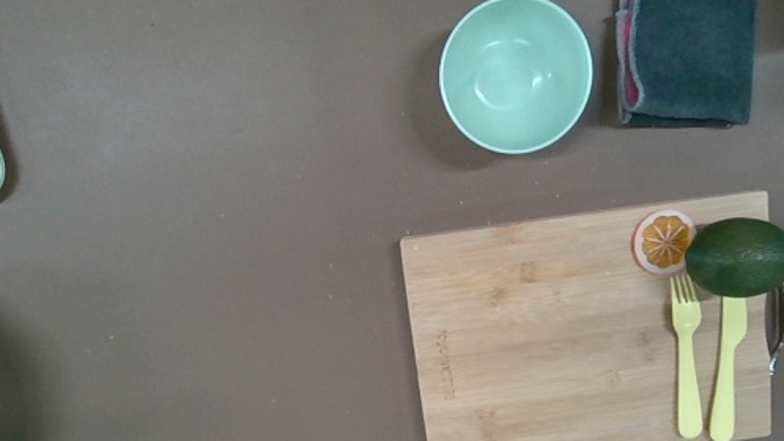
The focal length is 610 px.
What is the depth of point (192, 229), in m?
0.548
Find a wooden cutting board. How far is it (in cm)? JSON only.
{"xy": [543, 336], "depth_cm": 55.7}
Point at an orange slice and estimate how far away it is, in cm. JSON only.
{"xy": [661, 238], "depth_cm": 53.7}
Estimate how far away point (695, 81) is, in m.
0.508
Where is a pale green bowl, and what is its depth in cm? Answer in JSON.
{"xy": [515, 62], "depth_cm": 51.0}
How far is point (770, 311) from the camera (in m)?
0.565
